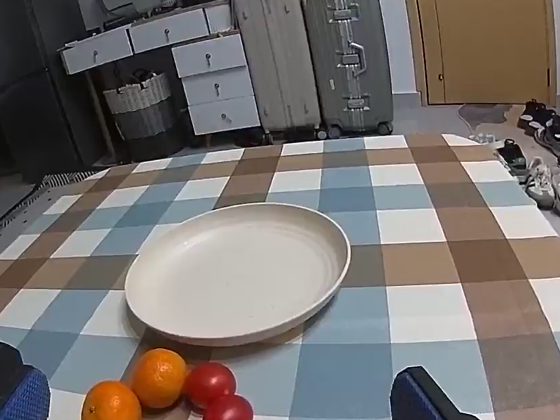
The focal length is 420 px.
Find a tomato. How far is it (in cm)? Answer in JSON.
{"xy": [209, 380], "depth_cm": 25.1}
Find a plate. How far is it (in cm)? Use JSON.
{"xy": [240, 273], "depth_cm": 37.9}
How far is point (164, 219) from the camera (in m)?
0.517
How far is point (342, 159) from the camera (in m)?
0.560
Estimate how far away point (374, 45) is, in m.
1.567
